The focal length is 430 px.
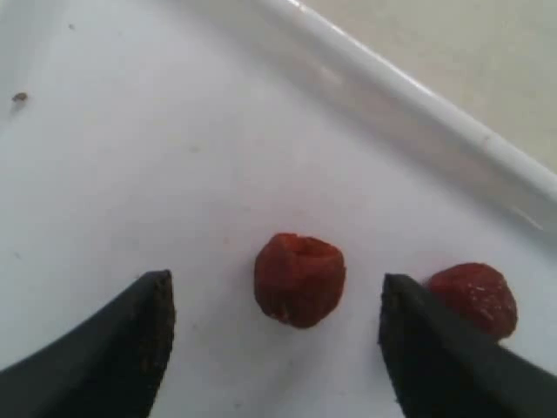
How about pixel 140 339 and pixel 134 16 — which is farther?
pixel 134 16

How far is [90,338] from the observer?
8.1cm

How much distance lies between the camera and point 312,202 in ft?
0.466

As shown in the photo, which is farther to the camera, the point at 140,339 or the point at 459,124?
the point at 459,124

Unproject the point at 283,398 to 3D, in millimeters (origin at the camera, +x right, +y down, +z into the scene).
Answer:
(2, 74, 152)

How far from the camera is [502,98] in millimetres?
140

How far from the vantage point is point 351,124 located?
13.8 centimetres

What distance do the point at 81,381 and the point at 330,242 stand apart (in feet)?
0.301

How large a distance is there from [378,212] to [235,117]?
0.186ft

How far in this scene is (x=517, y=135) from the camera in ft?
0.465

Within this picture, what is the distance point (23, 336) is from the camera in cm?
14.6

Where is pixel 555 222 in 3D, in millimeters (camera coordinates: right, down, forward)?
(92, 11, 143)

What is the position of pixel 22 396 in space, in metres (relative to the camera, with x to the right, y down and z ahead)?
(-0.036, 0.030, 0.062)

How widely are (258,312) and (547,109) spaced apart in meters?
0.117

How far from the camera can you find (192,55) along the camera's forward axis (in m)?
0.134

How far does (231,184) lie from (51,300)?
0.236 feet

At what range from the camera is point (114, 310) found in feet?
0.302

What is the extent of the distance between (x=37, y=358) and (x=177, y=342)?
78 mm

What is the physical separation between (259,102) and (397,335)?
0.079m

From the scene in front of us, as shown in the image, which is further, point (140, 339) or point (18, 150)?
point (18, 150)

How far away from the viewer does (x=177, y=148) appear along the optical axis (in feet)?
0.453
